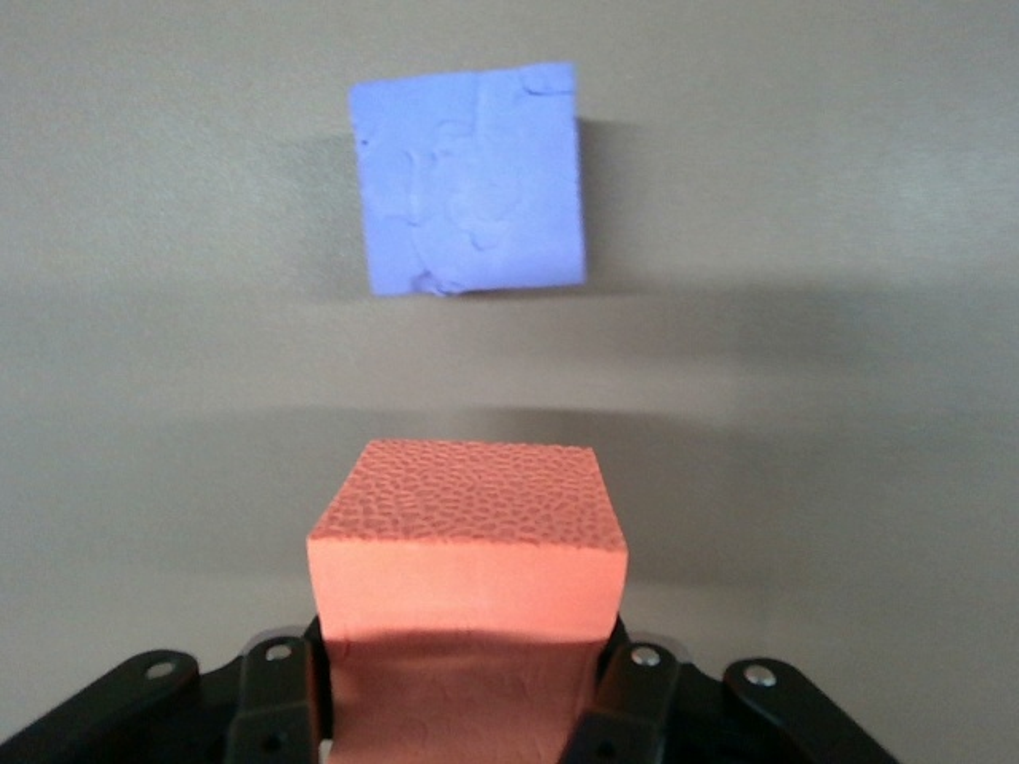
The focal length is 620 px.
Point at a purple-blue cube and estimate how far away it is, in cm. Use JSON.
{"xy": [468, 179], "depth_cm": 16.9}
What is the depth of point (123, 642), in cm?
27.4
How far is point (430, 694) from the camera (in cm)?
12.8
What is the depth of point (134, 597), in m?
0.268
